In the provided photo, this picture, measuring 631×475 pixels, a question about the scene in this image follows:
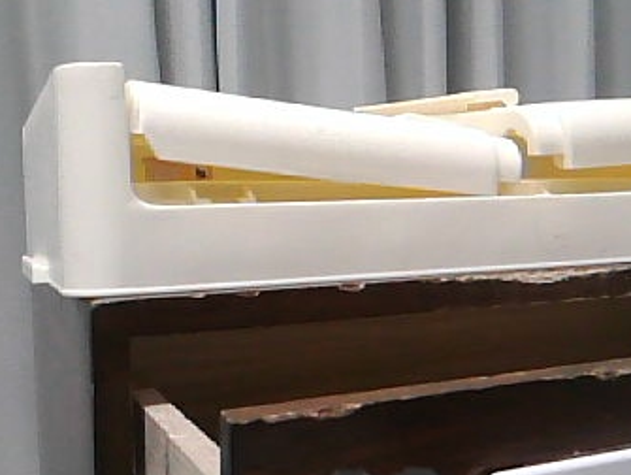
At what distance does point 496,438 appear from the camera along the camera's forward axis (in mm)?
222

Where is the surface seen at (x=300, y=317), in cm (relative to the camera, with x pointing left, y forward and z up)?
(0.5, 30.4, -2.6)

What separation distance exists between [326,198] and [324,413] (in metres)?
0.129

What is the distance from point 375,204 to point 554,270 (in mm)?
76

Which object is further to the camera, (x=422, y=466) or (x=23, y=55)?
(x=23, y=55)

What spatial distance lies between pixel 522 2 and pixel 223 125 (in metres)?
0.774

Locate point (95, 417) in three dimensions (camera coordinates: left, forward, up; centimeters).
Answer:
(6.5, 28.1, -5.4)

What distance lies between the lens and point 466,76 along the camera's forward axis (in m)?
0.956

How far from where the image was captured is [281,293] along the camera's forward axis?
0.990 ft

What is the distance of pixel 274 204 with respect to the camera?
0.308m

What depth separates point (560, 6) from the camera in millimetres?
997

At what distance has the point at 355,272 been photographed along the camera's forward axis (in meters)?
0.318

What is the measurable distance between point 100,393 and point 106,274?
0.120 ft

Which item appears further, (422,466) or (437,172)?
(437,172)

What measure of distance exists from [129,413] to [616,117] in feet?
0.704

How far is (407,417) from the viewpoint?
0.213m

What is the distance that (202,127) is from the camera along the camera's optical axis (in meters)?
0.301

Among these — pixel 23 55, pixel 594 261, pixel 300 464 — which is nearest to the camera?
pixel 300 464

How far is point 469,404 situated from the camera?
0.719ft

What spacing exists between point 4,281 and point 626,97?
0.686 meters

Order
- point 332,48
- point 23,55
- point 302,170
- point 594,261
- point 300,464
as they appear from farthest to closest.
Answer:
1. point 332,48
2. point 23,55
3. point 594,261
4. point 302,170
5. point 300,464

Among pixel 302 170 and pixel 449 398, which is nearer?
pixel 449 398

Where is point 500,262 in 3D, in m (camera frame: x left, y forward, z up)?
(-0.068, 0.337, -0.009)
